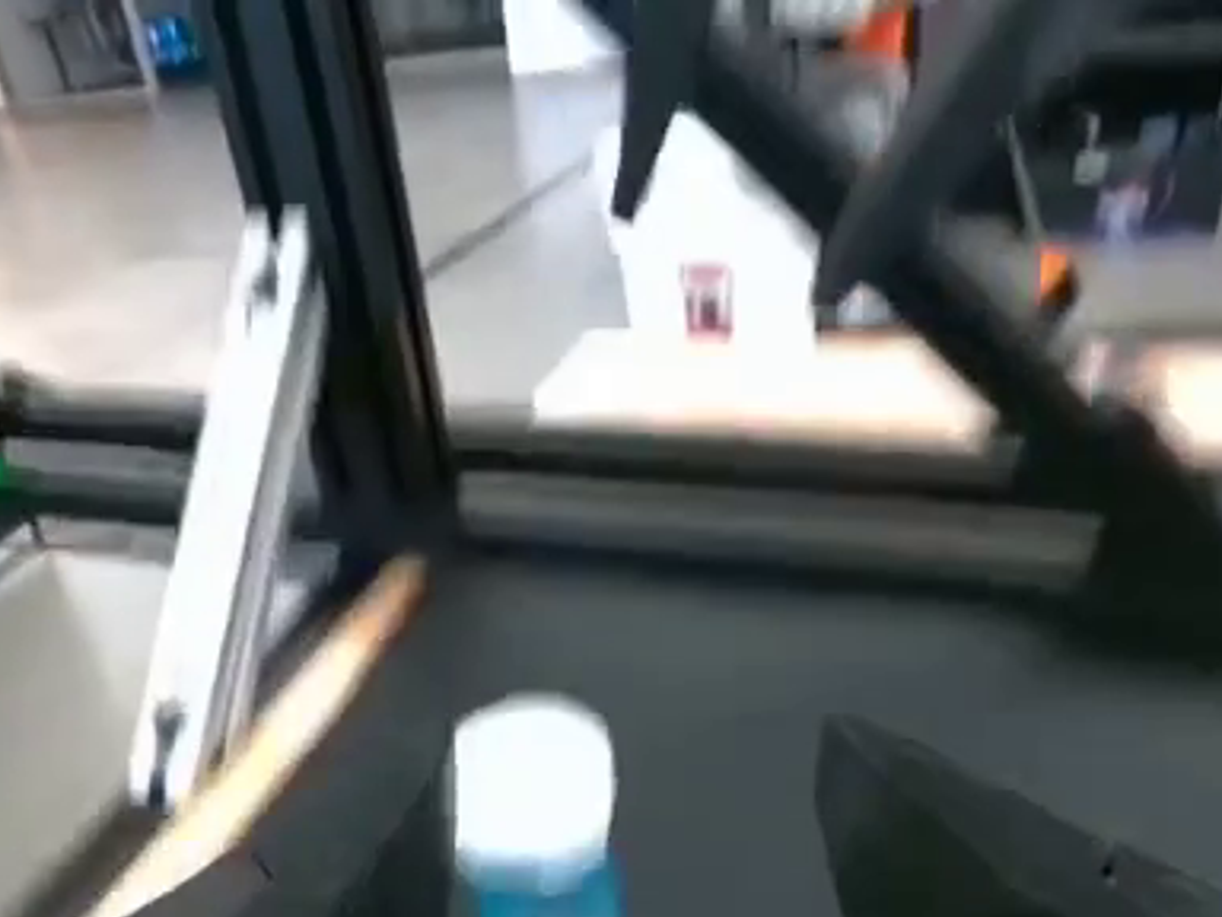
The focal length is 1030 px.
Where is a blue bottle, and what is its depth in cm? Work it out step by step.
Location: (536, 762)
Opposite edges: (473, 892), (616, 884)
Apparent size = √((616 − 473)² + (892 − 884)²) = 143 px
Actual size ≈ 2.2 cm
Depth = focal length × actual size / apparent size = 1030 × 2.2 / 143 = 15.8 cm
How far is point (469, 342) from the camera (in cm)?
277.5
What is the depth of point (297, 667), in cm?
28.4
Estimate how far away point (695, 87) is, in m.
0.22
